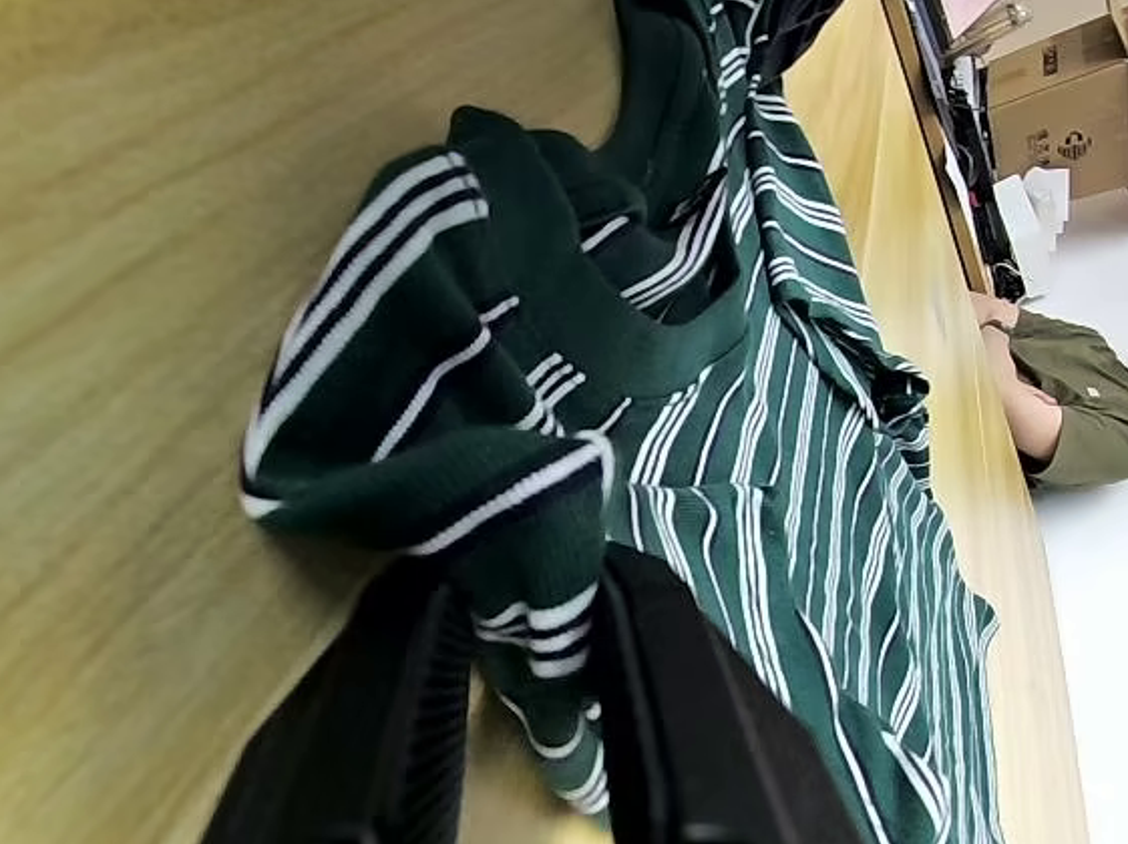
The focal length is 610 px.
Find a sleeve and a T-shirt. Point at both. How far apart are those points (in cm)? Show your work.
Sleeve: at (461, 491), depth ≈ 7.6 cm
T-shirt: at (559, 346), depth ≈ 12.5 cm
Offset in the image plane ≈ 3.3 cm
Depth offset = 12.5 − 7.6 = 4.9 cm
Total distance = √(offset in the image plane² + depth offset²) = √(3.3² + 4.9²) = 5.9 cm
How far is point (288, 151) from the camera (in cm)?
9.6
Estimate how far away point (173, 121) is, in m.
0.085
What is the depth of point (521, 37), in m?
0.154
